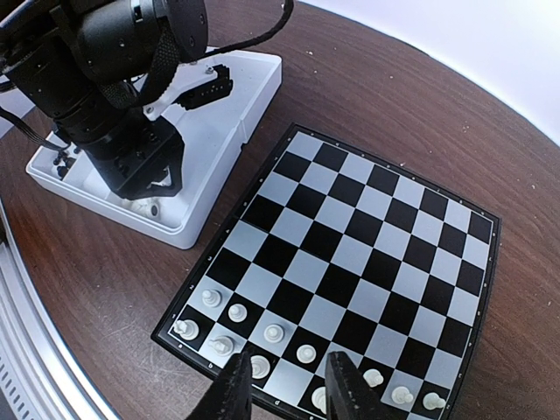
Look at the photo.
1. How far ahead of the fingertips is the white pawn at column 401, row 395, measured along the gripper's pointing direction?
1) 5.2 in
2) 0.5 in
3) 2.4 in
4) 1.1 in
3
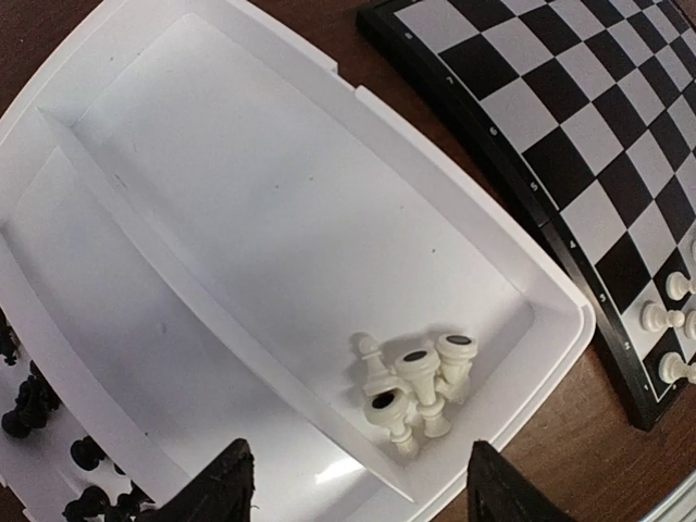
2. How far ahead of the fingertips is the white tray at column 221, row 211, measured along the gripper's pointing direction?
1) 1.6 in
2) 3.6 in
2
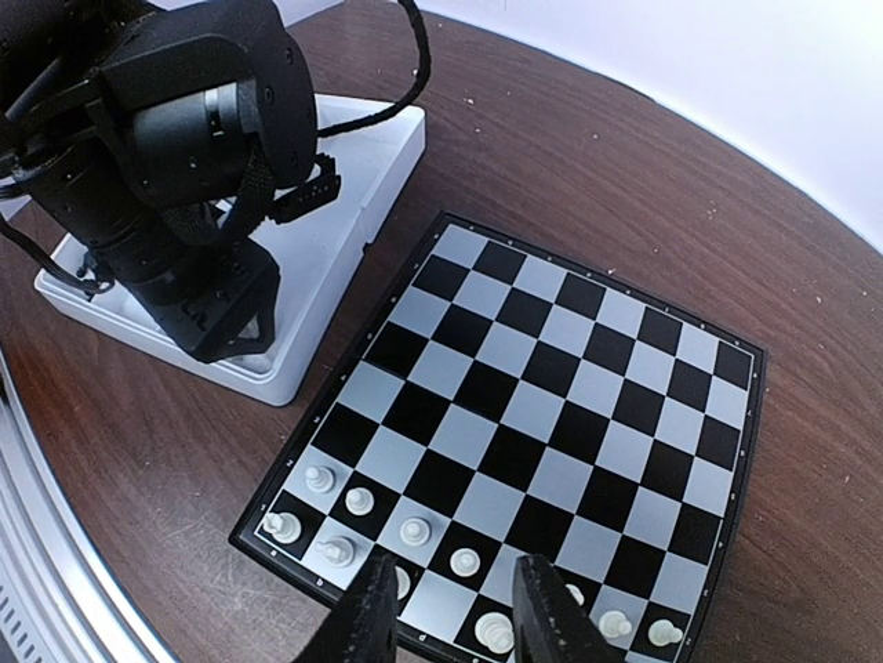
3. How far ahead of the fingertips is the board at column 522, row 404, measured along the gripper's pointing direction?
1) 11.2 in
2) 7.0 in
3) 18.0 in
2
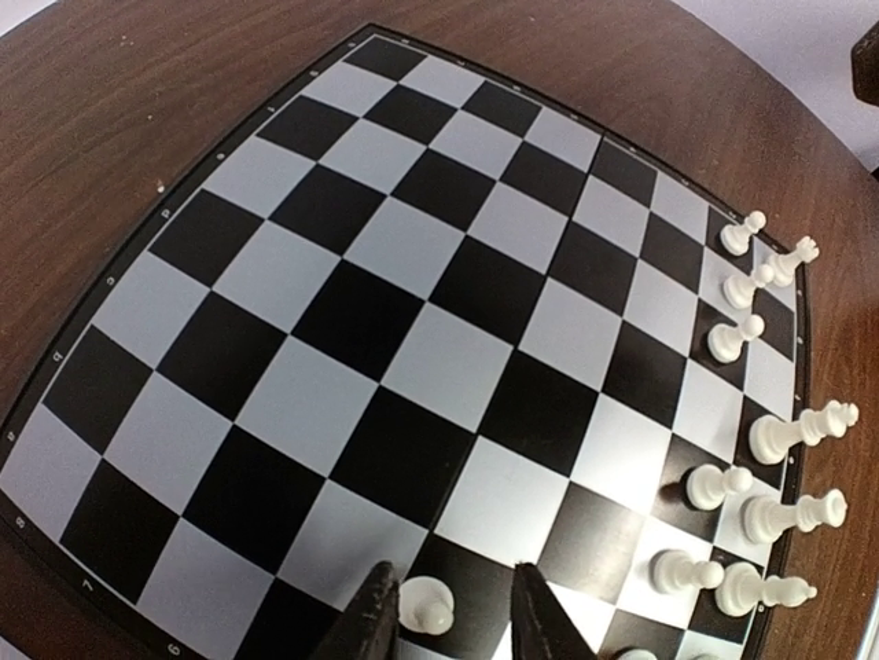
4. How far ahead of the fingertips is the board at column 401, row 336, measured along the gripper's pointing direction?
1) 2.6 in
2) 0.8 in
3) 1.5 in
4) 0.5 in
1
